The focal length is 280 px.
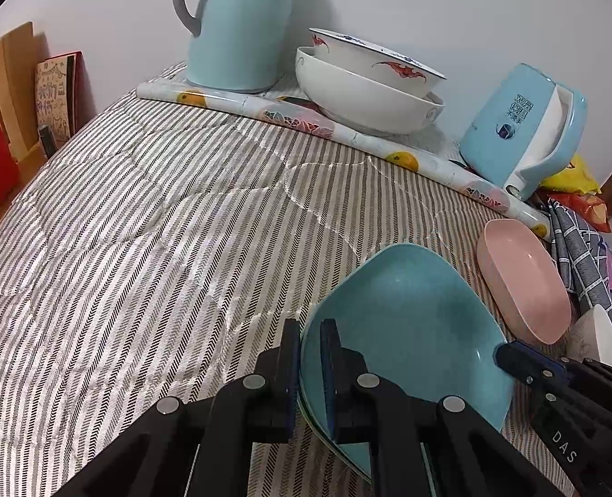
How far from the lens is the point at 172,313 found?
146mm

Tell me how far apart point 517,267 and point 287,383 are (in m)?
0.31

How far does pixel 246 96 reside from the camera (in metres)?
0.27

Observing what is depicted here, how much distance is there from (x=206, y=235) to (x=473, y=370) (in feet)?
0.67

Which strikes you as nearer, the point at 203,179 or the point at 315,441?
the point at 315,441

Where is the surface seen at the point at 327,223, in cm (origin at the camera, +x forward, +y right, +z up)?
(21.6, 1.7, 2.0)

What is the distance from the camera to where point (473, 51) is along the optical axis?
303mm

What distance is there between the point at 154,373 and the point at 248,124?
0.25 meters

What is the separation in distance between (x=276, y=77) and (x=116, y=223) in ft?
0.98

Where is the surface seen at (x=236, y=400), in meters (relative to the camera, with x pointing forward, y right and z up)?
(0.068, -0.020, -0.043)

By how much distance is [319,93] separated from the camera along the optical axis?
262mm

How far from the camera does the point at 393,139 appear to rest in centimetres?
29.0

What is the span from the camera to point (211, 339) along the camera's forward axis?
14.4 centimetres

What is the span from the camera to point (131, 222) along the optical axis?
6.80 inches

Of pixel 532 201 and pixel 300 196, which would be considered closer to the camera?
pixel 300 196

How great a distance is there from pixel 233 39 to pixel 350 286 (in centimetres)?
30.1

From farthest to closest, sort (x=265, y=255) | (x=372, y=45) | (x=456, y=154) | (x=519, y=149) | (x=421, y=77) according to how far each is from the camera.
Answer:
(x=456, y=154), (x=372, y=45), (x=519, y=149), (x=421, y=77), (x=265, y=255)

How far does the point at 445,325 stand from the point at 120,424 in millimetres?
209

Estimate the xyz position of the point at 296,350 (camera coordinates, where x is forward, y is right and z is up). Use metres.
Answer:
(0.096, -0.003, -0.037)

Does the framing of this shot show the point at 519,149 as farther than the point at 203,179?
Yes

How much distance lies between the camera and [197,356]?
0.448 feet

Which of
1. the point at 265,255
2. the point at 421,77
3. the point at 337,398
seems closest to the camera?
the point at 337,398

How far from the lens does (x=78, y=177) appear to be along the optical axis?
183mm
